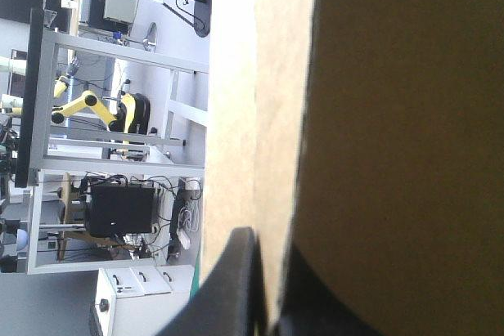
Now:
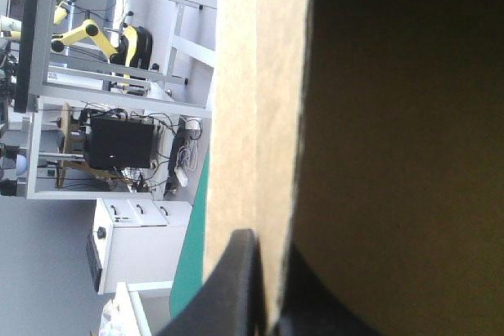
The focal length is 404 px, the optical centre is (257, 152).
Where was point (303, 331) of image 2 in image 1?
on the gripper
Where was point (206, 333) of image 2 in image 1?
on the gripper
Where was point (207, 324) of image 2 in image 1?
on the gripper
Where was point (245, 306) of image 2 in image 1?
on the gripper
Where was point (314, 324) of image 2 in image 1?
on the gripper
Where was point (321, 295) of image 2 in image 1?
on the gripper
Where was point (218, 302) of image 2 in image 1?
on the gripper
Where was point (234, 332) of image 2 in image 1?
on the gripper
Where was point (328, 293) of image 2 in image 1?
on the gripper
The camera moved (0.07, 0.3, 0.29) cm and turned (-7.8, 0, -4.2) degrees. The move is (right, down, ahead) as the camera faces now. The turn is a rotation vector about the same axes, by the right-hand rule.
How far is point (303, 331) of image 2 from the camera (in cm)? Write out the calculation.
Match in image 1: it moves with the camera, so can't triangulate
Estimated depth ≈ 6.8 cm
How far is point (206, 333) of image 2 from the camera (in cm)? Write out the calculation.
Match in image 1: it moves with the camera, so can't triangulate
Estimated depth ≈ 6.8 cm
